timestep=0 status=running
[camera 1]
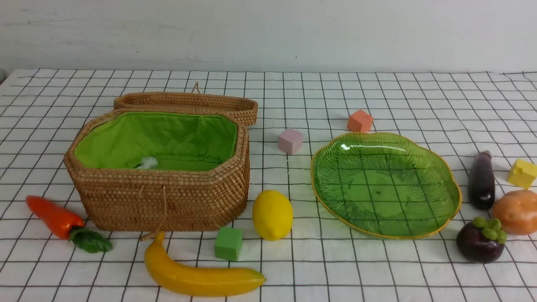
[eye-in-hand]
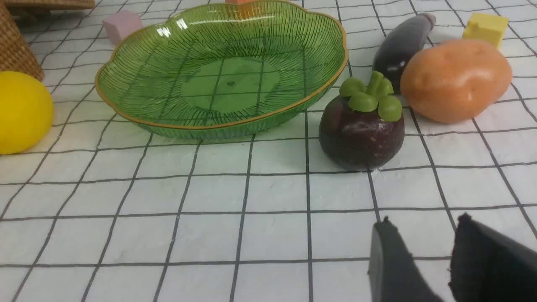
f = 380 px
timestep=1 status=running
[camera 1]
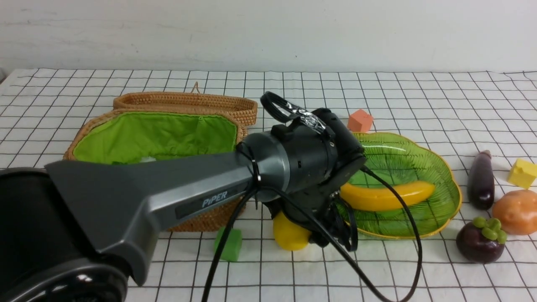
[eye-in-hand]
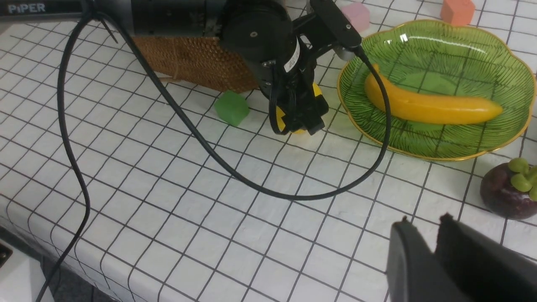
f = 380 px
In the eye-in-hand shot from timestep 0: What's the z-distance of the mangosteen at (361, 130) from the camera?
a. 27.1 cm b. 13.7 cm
a. 27.1 cm
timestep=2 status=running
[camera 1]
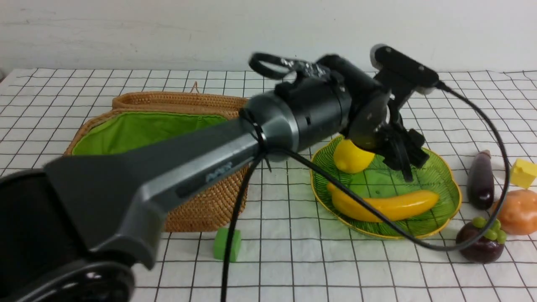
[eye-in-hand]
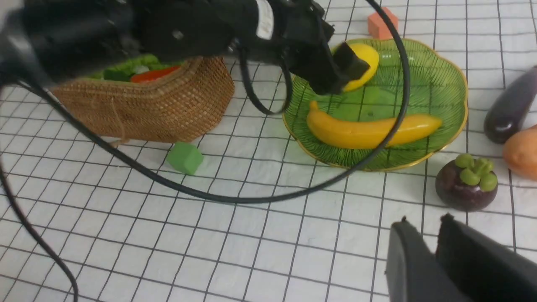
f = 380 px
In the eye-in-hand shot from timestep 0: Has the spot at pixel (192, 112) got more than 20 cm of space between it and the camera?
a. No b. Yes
b. Yes
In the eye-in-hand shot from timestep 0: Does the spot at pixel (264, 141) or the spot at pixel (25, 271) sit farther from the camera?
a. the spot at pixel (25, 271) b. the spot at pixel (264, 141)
b. the spot at pixel (264, 141)
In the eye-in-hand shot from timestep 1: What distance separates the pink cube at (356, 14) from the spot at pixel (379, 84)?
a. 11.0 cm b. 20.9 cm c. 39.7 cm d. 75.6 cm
b. 20.9 cm
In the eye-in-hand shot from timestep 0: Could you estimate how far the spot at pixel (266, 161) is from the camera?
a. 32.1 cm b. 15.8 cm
a. 32.1 cm
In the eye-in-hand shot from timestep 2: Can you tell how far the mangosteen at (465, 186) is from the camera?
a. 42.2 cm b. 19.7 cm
a. 42.2 cm
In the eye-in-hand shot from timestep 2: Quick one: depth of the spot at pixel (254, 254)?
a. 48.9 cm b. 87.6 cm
a. 48.9 cm
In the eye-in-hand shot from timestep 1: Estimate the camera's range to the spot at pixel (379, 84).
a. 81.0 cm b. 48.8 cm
b. 48.8 cm
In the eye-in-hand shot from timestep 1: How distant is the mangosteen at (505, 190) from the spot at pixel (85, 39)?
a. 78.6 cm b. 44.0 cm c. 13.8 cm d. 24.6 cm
a. 78.6 cm
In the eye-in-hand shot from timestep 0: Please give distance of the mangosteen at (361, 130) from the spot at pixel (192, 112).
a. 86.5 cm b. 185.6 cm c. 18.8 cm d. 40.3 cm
c. 18.8 cm
